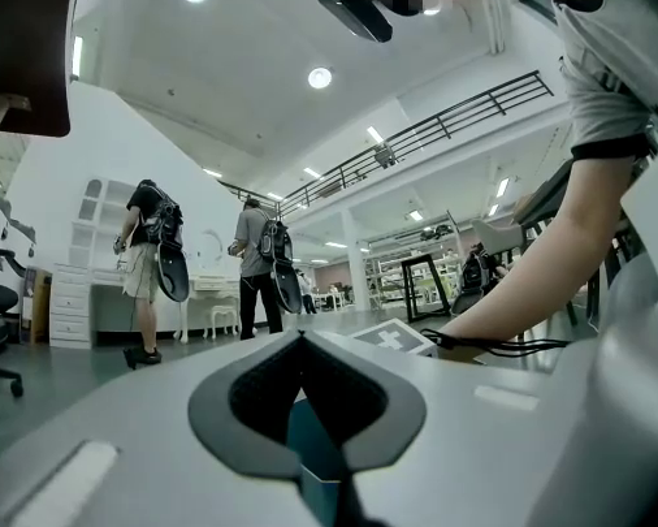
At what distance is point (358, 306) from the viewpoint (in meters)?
4.22

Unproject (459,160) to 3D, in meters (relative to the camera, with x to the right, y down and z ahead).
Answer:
(2.347, -1.699, 2.923)

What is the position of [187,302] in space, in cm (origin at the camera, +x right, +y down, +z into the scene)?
(-158.5, 49.2, 190.2)

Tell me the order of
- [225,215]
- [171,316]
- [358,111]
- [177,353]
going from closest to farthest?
[177,353] < [171,316] < [225,215] < [358,111]

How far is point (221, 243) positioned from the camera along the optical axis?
2.67m

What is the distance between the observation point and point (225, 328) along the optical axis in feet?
7.91

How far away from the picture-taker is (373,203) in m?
4.31

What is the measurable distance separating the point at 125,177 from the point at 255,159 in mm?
5573

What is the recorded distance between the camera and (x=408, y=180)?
3489 millimetres

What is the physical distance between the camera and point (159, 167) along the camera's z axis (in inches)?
73.68

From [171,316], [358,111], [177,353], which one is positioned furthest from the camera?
[358,111]

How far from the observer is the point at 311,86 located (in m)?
3.98

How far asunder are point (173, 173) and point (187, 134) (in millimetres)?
4190

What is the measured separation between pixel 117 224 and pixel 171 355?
1618mm

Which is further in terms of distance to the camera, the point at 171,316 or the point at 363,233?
the point at 363,233

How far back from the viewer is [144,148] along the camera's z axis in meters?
1.69

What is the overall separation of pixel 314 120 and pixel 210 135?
3358 millimetres

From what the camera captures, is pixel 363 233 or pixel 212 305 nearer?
pixel 212 305

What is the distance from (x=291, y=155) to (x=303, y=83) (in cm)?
226.5

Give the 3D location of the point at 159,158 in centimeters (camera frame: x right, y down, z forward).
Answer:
(-233.6, -143.7, 187.8)

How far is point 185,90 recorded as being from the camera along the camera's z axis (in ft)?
10.08

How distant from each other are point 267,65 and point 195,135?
10.507ft
